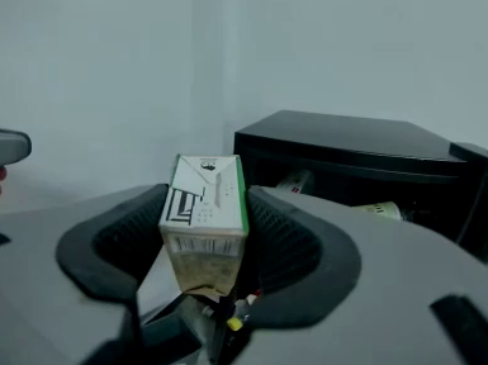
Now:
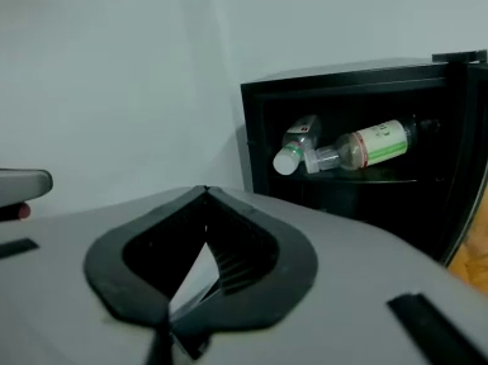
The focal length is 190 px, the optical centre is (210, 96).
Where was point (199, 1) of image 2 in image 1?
[211, 17]
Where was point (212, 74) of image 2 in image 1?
[209, 96]
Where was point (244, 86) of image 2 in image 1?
[238, 135]
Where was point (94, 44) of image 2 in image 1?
[87, 44]
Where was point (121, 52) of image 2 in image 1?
[115, 57]
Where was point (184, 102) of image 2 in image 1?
[174, 119]
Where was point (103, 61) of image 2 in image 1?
[94, 64]
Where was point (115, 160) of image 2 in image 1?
[88, 170]
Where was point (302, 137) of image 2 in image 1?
hidden
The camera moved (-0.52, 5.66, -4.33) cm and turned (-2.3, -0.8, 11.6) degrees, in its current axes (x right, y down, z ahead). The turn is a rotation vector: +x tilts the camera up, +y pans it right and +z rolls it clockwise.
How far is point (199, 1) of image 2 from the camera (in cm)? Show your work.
Match in image 1: (211, 17)
Lens distortion: too large to triangulate
Depth ≈ 67.5 cm
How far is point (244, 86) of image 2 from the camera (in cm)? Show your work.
Match in image 1: (238, 135)
Lens distortion: small
Corrected for the turn = (238, 135) rotated by (2.3, 0.8, -11.6) degrees = (247, 121)
Parallax in y = 121 − 86 = 35 px
Pixels from centre = 121 − 96 = 25 px
Depth = (focal length × move down − pixels from centre × move ahead) / parallax = (190 × 5.66 − 25 × (-4.33)) / 35 = (1075.4 − (-108.25)) / 35 = 1183.65 / 35 = 33.8 cm
